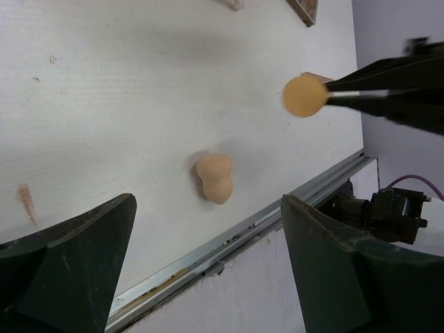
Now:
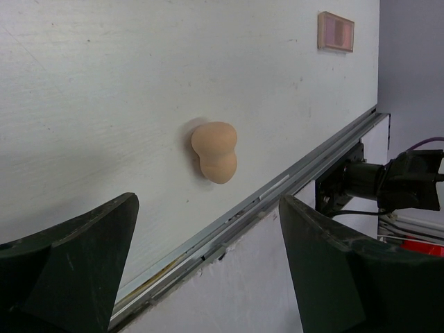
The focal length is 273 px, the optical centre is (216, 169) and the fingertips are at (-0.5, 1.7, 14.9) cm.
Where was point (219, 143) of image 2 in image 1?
[218, 169]
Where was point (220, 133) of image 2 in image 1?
[219, 161]
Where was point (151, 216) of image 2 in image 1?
[160, 228]
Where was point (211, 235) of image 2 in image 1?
[211, 254]
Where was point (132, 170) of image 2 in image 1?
[148, 188]
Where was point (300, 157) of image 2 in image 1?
[291, 189]
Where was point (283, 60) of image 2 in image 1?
[272, 109]
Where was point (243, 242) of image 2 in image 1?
[240, 260]
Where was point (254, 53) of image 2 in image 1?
[248, 103]
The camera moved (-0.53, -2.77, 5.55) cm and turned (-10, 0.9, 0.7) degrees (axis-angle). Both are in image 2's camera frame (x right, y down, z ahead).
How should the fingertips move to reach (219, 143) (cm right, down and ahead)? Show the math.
Same point in image 1: (218, 169)
Lens distortion: small
Corrected for the turn = (218, 169) rotated by (10, -0.9, -0.7) degrees = (213, 121)
Parallax in y = 121 - 143 = -22 px
Pixels from centre = 121 - 169 = -48 px
Depth = (focal length * move down - pixels from centre * move ahead) / parallax = (273 * (-2.77) - (-48) * 5.55) / (-22) = (-756.21 - (-266.4)) / (-22) = -489.81 / (-22) = 22.3 cm
Right of the camera = (x - centre x) * depth / focal length = (219 - 216) * 22.3 / 273 = 0.2 cm
Down from the camera = (y - centre y) * depth / focal length = (143 - 169) * 22.3 / 273 = -2.1 cm
Offset = (right, down, depth) - fingertips = (0.2, -2.1, 22.3) - (-0.5, 1.7, 14.9) = (0.7, -3.8, 7.4) cm
Is that point where the fingertips would close? no
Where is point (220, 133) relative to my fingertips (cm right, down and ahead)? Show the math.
Same point in image 1: (219, 161)
Lens distortion: small
Corrected for the turn = (219, 161) rotated by (10, -0.9, -0.7) degrees = (214, 113)
Parallax in y = 113 - 133 = -20 px
Pixels from centre = 113 - 169 = -56 px
Depth = (focal length * move down - pixels from centre * move ahead) / parallax = (273 * (-2.77) - (-56) * 5.55) / (-20) = (-756.21 - (-310.8)) / (-20) = -445.41 / (-20) = 22.3 cm
Right of the camera = (x - centre x) * depth / focal length = (220 - 216) * 22.3 / 273 = 0.3 cm
Down from the camera = (y - centre y) * depth / focal length = (133 - 169) * 22.3 / 273 = -2.9 cm
Offset = (right, down, depth) - fingertips = (0.3, -2.9, 22.3) - (-0.5, 1.7, 14.9) = (0.8, -4.6, 7.4) cm
Is that point where the fingertips would close? no
